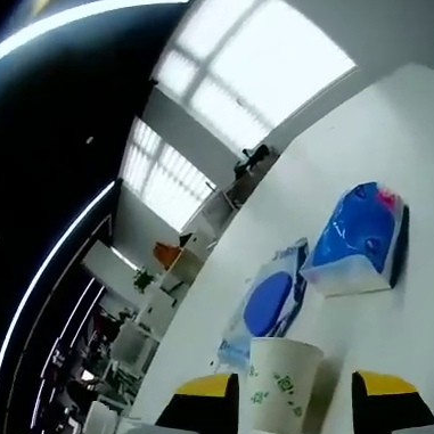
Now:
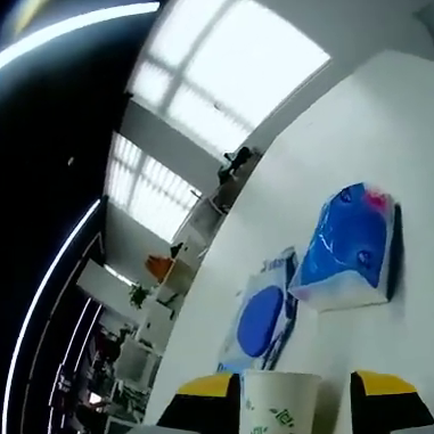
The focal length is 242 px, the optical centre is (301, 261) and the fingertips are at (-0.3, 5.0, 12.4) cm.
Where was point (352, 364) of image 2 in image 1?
[353, 348]
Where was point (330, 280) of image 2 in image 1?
[340, 263]
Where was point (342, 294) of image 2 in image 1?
[349, 279]
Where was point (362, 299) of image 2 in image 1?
[367, 285]
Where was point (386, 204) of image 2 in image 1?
[396, 204]
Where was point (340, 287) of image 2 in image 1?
[347, 271]
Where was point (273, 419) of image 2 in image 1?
[275, 385]
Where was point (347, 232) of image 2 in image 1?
[359, 223]
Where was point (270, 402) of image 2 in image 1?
[273, 367]
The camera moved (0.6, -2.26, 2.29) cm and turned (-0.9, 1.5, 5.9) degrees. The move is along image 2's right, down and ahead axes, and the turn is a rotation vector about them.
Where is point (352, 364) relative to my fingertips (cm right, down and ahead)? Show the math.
In image 1: (353, 348)
Lens distortion: too large to triangulate
Depth by eye ≈ 20.9 cm
Right of the camera ≈ 4.8 cm
Down from the camera ≈ 9.7 cm
From the fingertips = (right, down, depth) − fingertips = (4.8, 9.7, 20.9) − (-0.3, 5.0, 12.4) = (5.1, 4.7, 8.5) cm
Between the fingers? no
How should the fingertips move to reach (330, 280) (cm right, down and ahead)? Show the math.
In image 1: (340, 263)
Lens distortion: small
Without the rotation = (340, 263) rotated by (0.9, -1.5, -5.9) degrees = (333, 256)
Shift in y = 256 − 280 = -24 px
Pixels from centre = 256 − 261 = -5 px
Depth = (focal length × move down − pixels from centre × move ahead) ÷ shift = (242 × (-2.26) − (-5) × 2.29) ÷ (-24) = (-546.92 − (-11.45)) ÷ (-24) = -535.47 ÷ (-24) = 22.3 cm
Right of the camera = (x − centre x) × depth ÷ focal length = (330 − 301) × 22.3 ÷ 242 = 2.7 cm
Down from the camera = (y − centre y) × depth ÷ focal length = (280 − 261) × 22.3 ÷ 242 = 1.8 cm
From the fingertips = (right, down, depth) − fingertips = (2.7, 1.8, 22.3) − (-0.3, 5.0, 12.4) = (3.0, -3.2, 9.9) cm
Between the fingers? no
